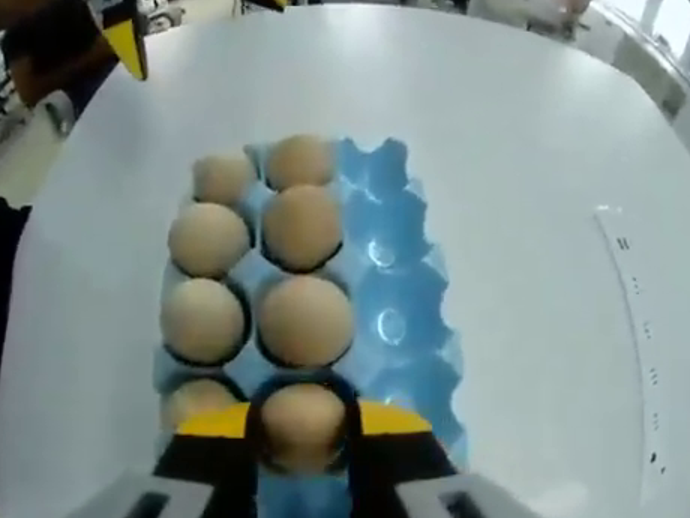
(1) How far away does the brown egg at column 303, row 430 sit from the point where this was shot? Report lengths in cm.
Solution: Maybe 9.2 centimeters.
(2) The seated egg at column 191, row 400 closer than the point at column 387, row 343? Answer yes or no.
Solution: Yes
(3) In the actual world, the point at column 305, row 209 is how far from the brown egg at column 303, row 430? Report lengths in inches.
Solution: ~3.8 inches
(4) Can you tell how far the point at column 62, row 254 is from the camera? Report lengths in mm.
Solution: Roughly 181 millimeters.
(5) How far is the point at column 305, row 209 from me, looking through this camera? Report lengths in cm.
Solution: I'd say 14.6 centimeters.
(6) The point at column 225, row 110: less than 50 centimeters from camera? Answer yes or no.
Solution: Yes
